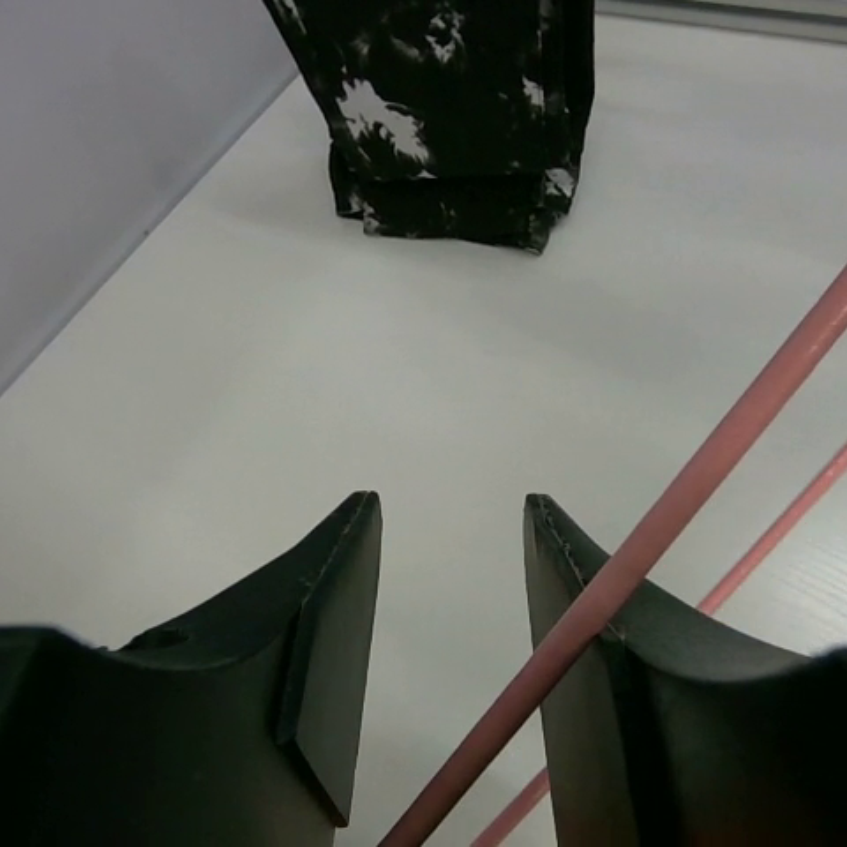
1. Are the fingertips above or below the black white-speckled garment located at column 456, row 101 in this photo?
below
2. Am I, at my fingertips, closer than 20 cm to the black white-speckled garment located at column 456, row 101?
no
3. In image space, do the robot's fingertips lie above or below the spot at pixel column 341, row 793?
above
